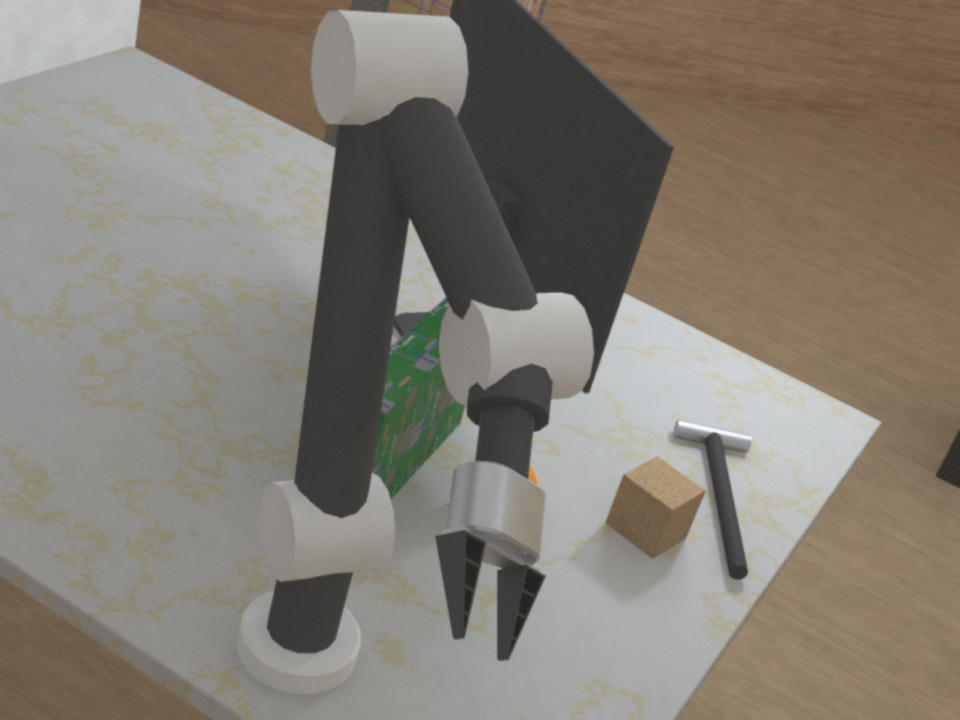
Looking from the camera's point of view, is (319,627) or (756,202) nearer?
(319,627)

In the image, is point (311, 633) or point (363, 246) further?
point (311, 633)

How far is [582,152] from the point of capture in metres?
1.863

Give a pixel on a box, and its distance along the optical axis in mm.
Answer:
(654, 507), 1856 mm

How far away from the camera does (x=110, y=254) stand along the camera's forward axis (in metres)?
2.170

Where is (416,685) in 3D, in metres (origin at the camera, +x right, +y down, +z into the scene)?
(-0.069, 0.354, 1.600)

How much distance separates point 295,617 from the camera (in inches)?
60.00

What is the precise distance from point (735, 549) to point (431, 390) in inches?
17.71

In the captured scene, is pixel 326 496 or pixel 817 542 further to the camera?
pixel 817 542

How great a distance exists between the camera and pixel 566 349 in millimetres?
1332

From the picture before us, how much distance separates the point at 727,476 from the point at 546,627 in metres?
0.433

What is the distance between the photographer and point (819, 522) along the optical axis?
333.6 centimetres

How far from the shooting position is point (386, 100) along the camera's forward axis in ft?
4.185

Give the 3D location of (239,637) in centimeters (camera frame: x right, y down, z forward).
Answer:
(-25.6, 29.5, 156.7)

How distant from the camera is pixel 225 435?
1881 millimetres

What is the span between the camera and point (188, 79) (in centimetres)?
273.3

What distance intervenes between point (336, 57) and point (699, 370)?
1.158m

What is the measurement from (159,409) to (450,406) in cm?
37.5
